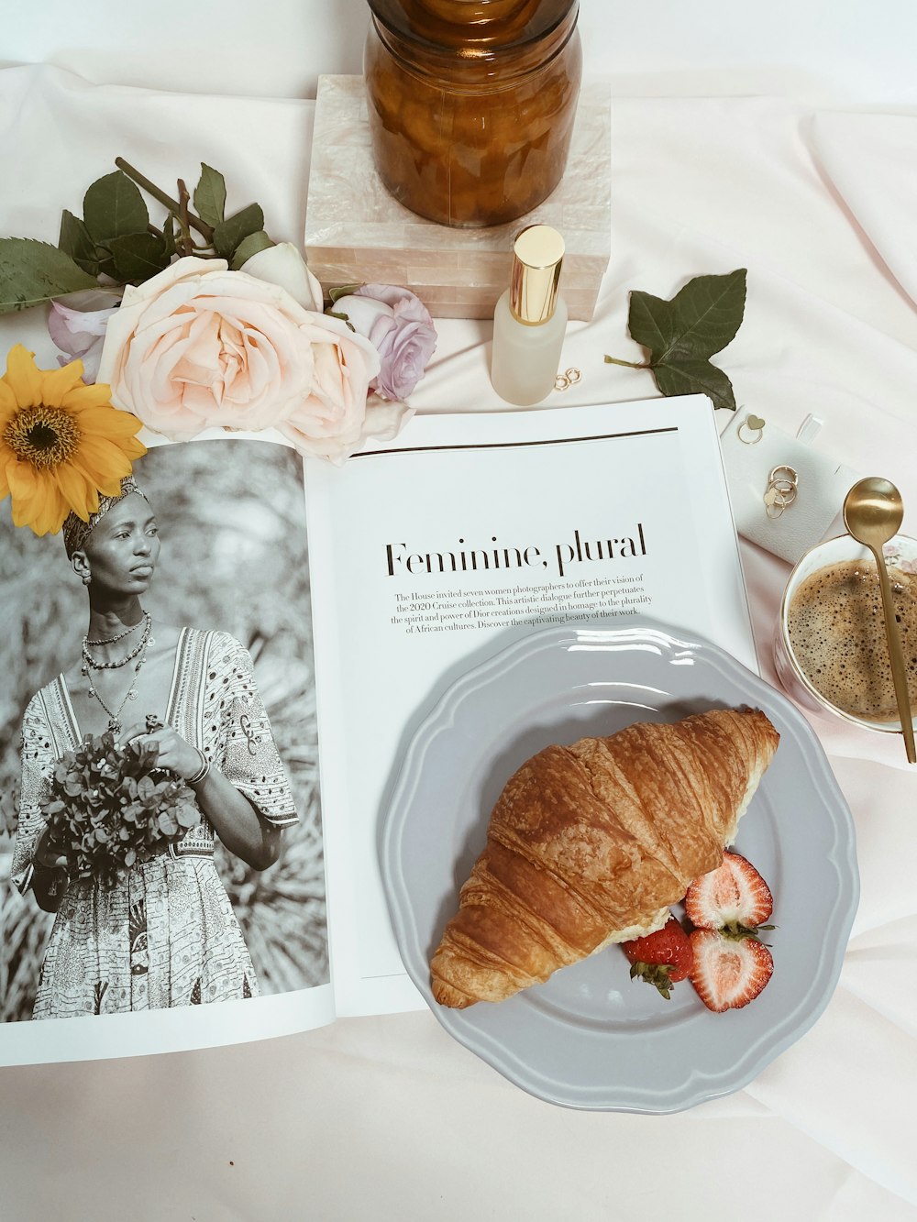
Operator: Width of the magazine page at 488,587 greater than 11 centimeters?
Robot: yes
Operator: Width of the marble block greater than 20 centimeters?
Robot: no
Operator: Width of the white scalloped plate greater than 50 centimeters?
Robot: no
